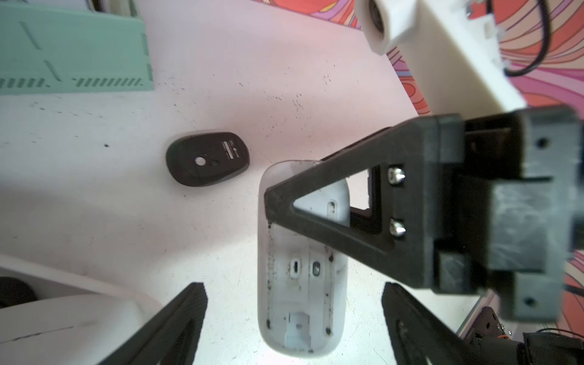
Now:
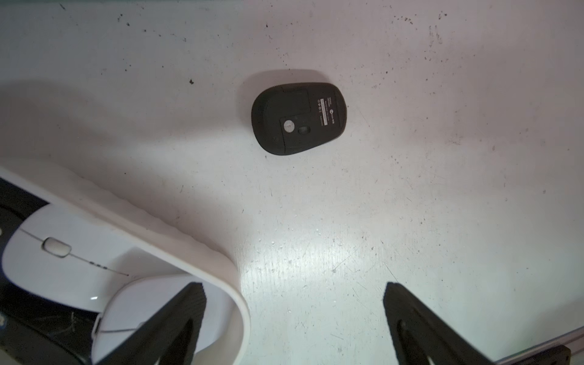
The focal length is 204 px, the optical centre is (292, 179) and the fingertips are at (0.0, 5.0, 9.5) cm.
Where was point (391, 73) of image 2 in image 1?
[276, 127]
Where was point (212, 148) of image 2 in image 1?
[128, 196]
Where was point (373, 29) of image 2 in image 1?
[256, 104]
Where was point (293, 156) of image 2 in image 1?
[210, 189]
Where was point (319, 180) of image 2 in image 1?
[238, 207]
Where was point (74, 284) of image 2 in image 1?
out of view
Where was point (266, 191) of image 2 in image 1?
[189, 226]
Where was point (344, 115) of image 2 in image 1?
[246, 152]
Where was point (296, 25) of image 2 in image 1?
[199, 103]
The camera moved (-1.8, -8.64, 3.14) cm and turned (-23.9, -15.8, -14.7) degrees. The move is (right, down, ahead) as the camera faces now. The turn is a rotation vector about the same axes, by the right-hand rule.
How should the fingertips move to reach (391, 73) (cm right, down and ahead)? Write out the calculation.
Same point in image 1: (276, 127)
Lens distortion: small
Without the rotation = (276, 127) rotated by (23.9, 15.8, 14.7) degrees = (367, 21)
Disparity in y = 21 - 73 = -52 px
Pixels from centre = 21 - 179 = -158 px
Depth = (focal length * move down - pixels from centre * move ahead) / disparity = (204 * (-8.64) - (-158) * 3.14) / (-52) = (-1762.56 - (-496.12)) / (-52) = -1266.44 / (-52) = 24.4 cm
Right of the camera ≈ 11.9 cm
Down from the camera ≈ -11.9 cm
From the fingertips = (right, down, depth) - fingertips = (11.9, -11.9, 24.4) - (0.0, 5.0, 9.5) = (11.9, -16.9, 14.9) cm
If I closed now, would that point be between the fingertips? no
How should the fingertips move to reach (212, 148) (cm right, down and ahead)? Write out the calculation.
Same point in image 1: (128, 196)
Lens distortion: small
Without the rotation = (128, 196) rotated by (23.9, 15.8, 14.7) degrees = (207, 79)
Disparity in y = 79 - 148 = -69 px
Pixels from centre = 79 - 179 = -100 px
Depth = (focal length * move down - pixels from centre * move ahead) / disparity = (204 * (-8.64) - (-100) * 3.14) / (-69) = (-1762.56 - (-314)) / (-69) = -1448.56 / (-69) = 21.0 cm
Right of the camera ≈ -8.3 cm
Down from the camera ≈ -3.0 cm
From the fingertips = (right, down, depth) - fingertips = (-8.3, -3.0, 21.0) - (0.0, 5.0, 9.5) = (-8.3, -8.0, 11.5) cm
If I closed now, would that point be between the fingertips? no
